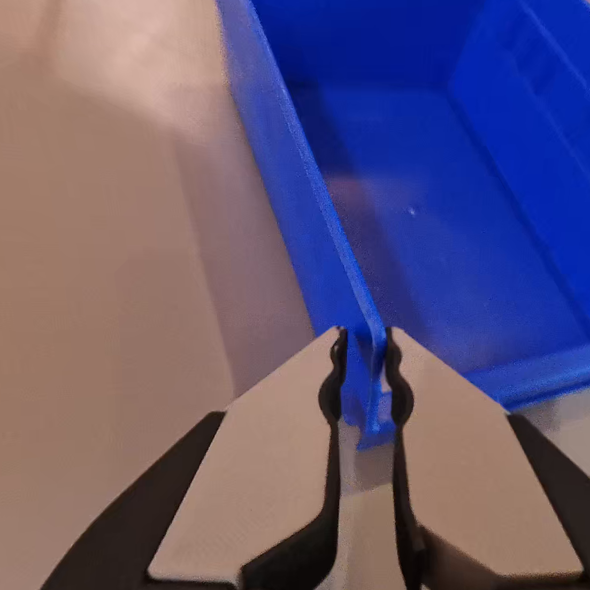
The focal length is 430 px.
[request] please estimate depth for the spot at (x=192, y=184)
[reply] 29 cm
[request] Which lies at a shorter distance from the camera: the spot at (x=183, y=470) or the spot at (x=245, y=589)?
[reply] the spot at (x=245, y=589)
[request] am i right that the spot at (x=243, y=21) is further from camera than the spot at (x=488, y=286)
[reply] nope
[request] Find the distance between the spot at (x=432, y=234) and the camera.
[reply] 29 cm
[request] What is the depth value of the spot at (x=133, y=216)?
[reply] 27 cm
